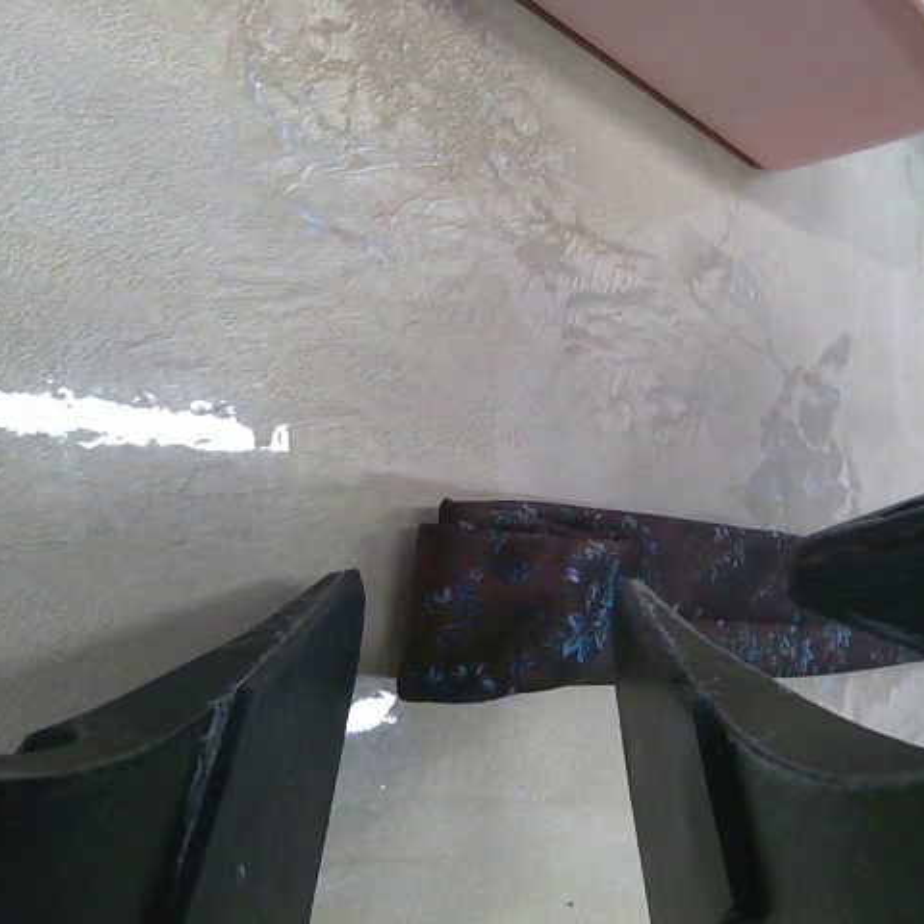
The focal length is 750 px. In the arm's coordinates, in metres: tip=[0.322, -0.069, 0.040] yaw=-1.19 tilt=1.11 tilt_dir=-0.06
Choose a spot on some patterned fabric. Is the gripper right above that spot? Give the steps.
Patterned fabric: pixel (516, 578)
Where the gripper would land: (454, 589)
Offset right in the image ≈ 0.014 m
Offset up in the image ≈ 0.002 m
Image right, in the arm's axes = (cos(yaw), sin(yaw)) = (cos(-1.19), sin(-1.19)) = (0.372, -0.928)
Image up, in the arm's axes = (-sin(yaw), cos(yaw)) = (0.928, 0.372)
Move = offset right × image right + offset up × image up = 0.014 × (0.372, -0.928) + 0.002 × (0.928, 0.372) = (0.007, -0.012) m
New position = tip + move = (0.322, -0.069) + (0.007, -0.012) = (0.329, -0.081) m
Length of the move = √(0.007² + (-0.012)²) = 0.014 m
Lined up (within 0.02 m)? 0.014 < 0.02, so yes
